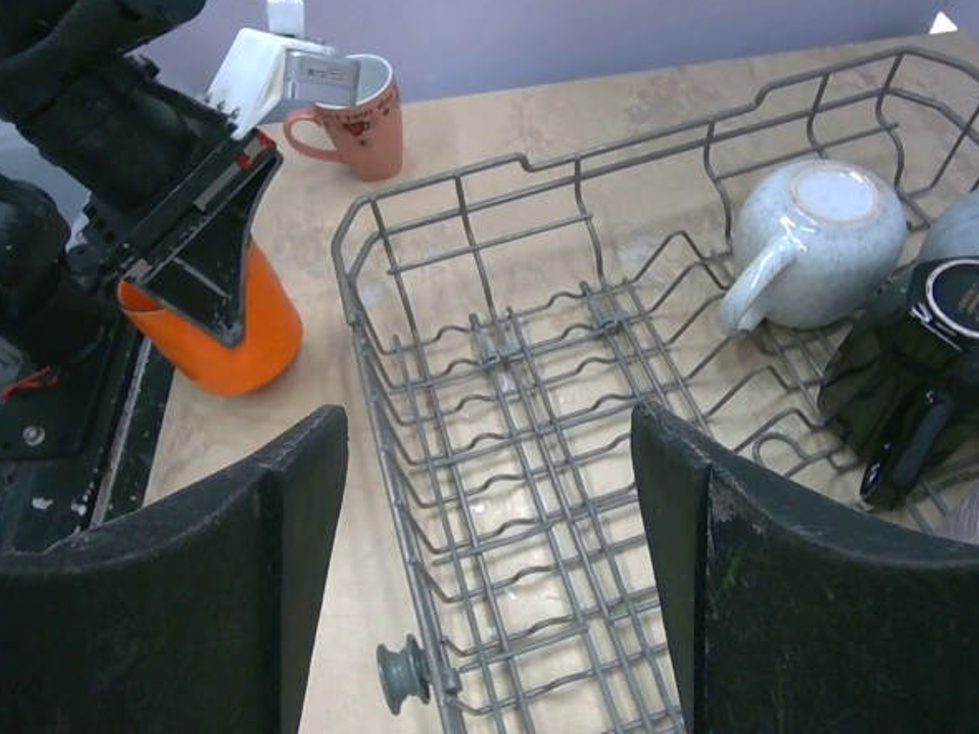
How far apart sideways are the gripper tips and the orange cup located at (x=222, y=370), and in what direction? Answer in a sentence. The left-right offset of the orange cup located at (x=222, y=370) with respect to the end effector is 16.9cm left.
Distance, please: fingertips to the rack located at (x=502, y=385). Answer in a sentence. The rack lies roughly 29.4cm from the fingertips.
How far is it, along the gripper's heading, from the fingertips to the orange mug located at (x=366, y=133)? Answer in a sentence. The axial distance from the jaws to the orange mug located at (x=366, y=133) is 37.6cm.
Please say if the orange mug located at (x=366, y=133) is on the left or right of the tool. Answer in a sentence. The lateral correction needed for the orange mug located at (x=366, y=133) is to the left.
